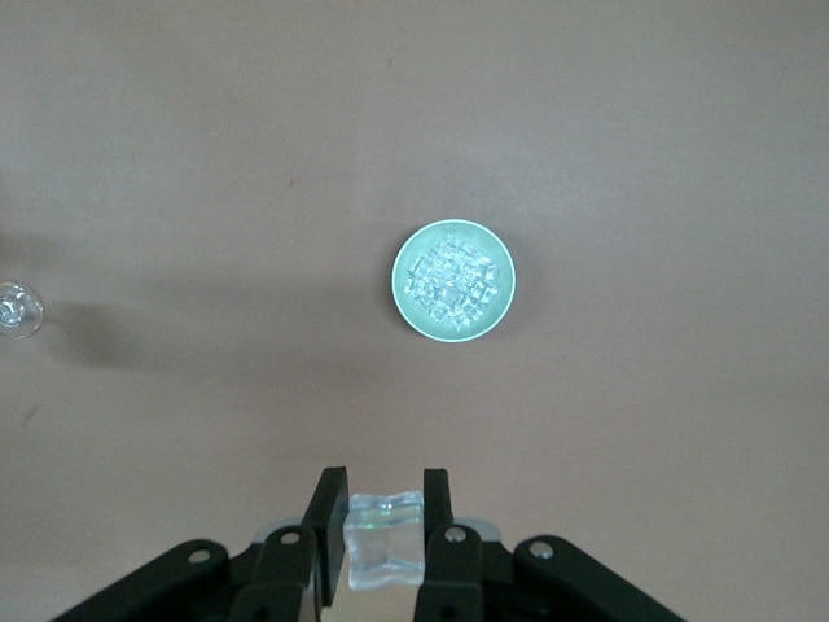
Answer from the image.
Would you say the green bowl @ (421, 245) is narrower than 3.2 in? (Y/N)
N.
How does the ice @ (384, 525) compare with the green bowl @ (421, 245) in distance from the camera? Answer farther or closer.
closer
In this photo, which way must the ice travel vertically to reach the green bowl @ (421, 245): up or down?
up
